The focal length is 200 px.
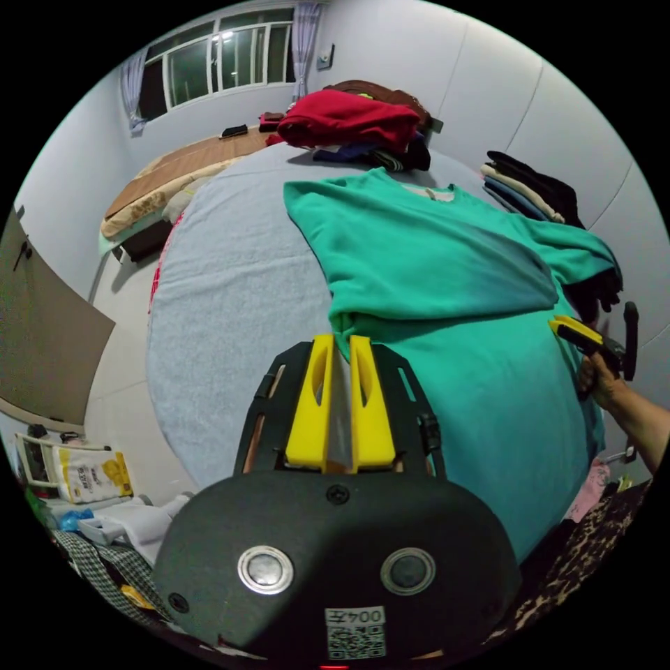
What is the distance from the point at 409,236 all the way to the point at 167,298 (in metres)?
0.363

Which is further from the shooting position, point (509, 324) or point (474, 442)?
point (509, 324)

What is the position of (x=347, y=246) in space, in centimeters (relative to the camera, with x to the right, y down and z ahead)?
(1.2, -12.1, 23.3)

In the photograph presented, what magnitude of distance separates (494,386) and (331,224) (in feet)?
1.003

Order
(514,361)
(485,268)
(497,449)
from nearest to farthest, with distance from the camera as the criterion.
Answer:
(497,449), (514,361), (485,268)

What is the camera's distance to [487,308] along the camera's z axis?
0.784 ft

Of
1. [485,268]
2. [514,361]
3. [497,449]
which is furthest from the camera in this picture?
[485,268]

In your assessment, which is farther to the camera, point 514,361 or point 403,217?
point 403,217

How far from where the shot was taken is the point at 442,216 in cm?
31.1

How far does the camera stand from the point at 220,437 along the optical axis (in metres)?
0.159

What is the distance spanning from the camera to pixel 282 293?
22.3 centimetres

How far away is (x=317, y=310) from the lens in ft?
0.722

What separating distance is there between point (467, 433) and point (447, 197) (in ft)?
1.766

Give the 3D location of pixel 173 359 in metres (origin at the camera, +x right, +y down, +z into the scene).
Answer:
(-0.187, 0.019, 0.177)

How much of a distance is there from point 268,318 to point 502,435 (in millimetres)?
328

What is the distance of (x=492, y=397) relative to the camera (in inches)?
7.88

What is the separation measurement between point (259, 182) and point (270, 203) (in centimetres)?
10.9

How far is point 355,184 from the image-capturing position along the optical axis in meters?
0.324

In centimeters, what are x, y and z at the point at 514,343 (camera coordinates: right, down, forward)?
(28.2, 0.2, 23.8)

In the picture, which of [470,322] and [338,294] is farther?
[470,322]

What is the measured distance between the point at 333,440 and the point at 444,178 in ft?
2.588

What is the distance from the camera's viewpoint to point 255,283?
22.5cm

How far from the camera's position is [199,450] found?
0.150 m
